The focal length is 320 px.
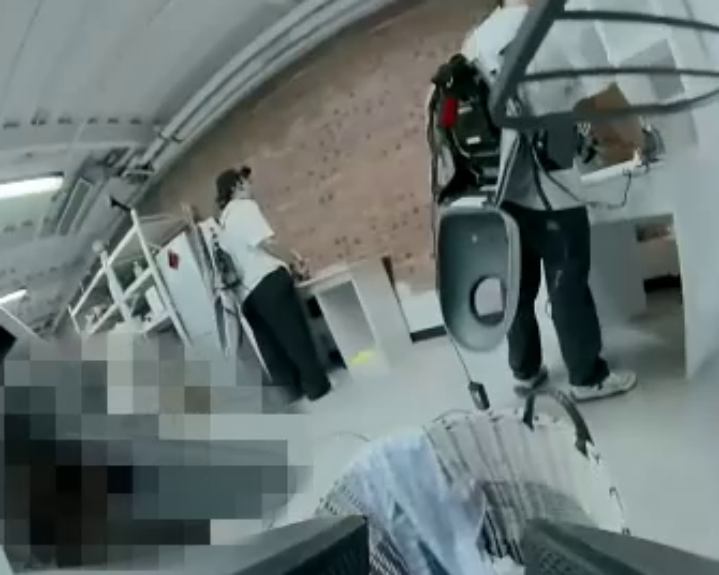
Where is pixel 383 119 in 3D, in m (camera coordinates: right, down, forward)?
(0.132, -1.228, 2.363)

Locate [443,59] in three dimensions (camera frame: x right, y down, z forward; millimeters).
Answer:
(490, -1594, 2075)

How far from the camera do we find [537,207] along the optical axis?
2.854ft

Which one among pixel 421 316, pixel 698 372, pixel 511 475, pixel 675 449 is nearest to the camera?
pixel 511 475

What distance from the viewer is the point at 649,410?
72.9 cm

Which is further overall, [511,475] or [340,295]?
[340,295]

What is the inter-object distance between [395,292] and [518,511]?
215.4cm

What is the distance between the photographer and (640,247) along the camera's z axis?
156.1cm

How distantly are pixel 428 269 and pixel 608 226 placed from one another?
1.308 metres

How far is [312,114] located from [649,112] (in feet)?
8.512

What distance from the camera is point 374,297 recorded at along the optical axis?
2232mm

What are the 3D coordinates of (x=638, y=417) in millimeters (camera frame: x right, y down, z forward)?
(862, 377, 730)

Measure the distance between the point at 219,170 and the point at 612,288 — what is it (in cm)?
336.9

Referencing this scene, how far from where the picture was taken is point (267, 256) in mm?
2058

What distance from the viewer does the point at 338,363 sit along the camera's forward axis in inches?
108.90

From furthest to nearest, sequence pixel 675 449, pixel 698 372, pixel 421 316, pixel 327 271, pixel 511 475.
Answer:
pixel 421 316, pixel 327 271, pixel 698 372, pixel 675 449, pixel 511 475

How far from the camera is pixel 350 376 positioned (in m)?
2.303

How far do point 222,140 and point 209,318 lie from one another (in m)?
1.667

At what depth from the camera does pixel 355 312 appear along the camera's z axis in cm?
235.2

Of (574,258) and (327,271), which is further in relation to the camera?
(327,271)

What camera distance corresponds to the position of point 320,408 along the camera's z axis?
6.372 feet

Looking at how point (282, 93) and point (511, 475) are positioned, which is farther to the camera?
point (282, 93)

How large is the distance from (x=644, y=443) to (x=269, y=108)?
332.4cm
